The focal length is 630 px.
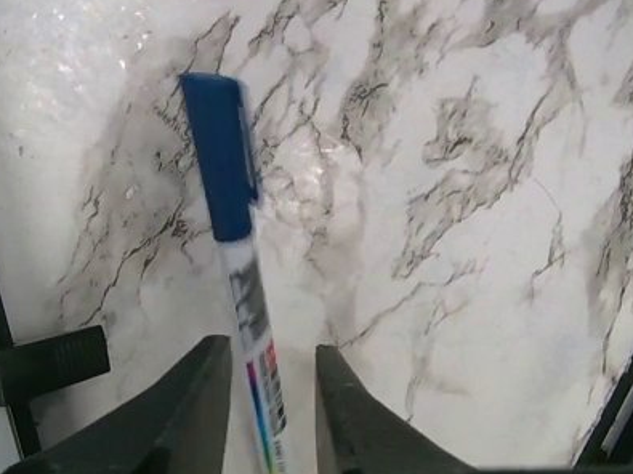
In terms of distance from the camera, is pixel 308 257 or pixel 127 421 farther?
pixel 308 257

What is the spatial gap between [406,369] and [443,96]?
0.317 ft

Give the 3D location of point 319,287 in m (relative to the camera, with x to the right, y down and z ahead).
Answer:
(0.001, 0.017, 0.209)

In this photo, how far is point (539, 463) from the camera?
0.248 meters

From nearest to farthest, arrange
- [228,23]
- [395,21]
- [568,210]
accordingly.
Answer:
[228,23] < [395,21] < [568,210]

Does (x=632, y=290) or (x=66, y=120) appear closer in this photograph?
(x=66, y=120)

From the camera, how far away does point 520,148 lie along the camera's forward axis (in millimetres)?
238

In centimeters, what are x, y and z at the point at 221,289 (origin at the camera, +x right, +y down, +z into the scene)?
(-3.0, 1.7, 19.6)

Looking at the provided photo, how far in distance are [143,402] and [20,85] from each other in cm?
11.3

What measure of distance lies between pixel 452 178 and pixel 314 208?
54 mm

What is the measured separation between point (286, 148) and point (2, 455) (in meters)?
0.119

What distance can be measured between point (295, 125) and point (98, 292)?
3.16 inches

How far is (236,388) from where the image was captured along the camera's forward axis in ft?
0.653

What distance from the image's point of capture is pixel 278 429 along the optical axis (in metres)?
0.201

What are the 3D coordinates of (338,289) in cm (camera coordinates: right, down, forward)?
(0.7, 1.8, 21.2)

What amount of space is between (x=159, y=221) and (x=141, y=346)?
3.8cm

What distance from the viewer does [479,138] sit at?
23.1 centimetres

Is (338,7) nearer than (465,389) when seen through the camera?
Yes

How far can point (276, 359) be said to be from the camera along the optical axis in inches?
8.04

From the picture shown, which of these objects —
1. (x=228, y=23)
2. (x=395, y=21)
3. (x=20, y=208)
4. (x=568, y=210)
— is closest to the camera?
(x=20, y=208)

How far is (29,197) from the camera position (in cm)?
17.4

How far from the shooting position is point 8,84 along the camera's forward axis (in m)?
0.172

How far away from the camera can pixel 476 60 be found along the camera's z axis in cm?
22.9
